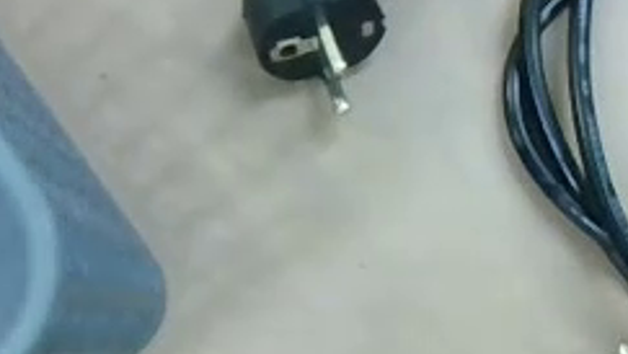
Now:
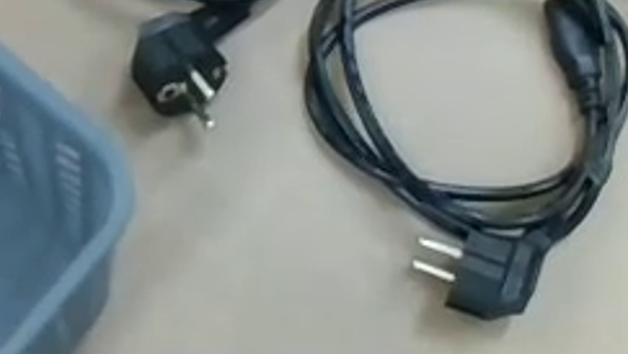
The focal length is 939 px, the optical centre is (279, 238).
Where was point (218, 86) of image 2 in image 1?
[366, 50]
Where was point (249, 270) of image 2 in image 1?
[364, 329]
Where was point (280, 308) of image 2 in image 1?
out of view
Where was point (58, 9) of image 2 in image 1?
out of view
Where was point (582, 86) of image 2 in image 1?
out of view
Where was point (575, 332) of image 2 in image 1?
out of view
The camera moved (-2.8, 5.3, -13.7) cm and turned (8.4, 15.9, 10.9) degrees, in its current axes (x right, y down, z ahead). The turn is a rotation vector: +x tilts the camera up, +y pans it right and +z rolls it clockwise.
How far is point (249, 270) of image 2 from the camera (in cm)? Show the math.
In image 1: (364, 329)
Lens distortion: small
Corrected for the turn = (364, 329) rotated by (-8.4, -15.9, -10.9) degrees = (131, 480)
Parallax in y = 480 - 270 = 210 px
Pixels from centre = 480 - 238 = 242 px
Depth = (focal length × move down - pixels from centre × move ahead) / parallax = (939 × 5.3 - 242 × (-13.7)) / 210 = (4976.7 - (-3315.4)) / 210 = 8292.1 / 210 = 39.5 cm
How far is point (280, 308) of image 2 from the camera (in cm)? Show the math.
In image 1: out of view, so can't triangulate
Estimated depth ≈ 39.4 cm
